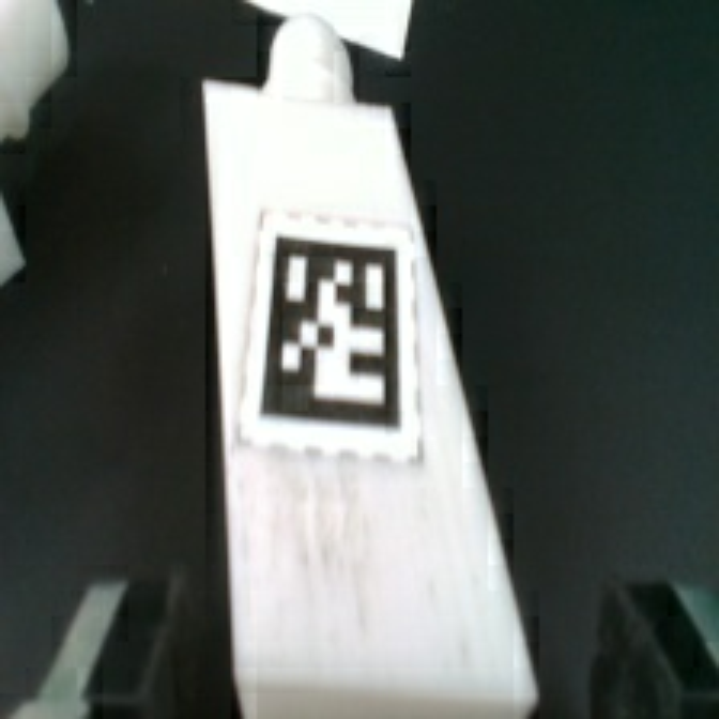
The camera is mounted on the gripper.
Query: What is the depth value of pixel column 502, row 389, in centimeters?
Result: about 12.0 cm
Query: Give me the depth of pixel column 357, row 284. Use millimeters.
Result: about 80 mm
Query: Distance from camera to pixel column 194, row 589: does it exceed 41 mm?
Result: yep
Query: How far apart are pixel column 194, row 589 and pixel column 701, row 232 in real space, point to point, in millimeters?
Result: about 145 mm
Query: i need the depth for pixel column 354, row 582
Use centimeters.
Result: about 6.2 cm
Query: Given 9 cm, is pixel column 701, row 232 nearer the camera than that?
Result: nope
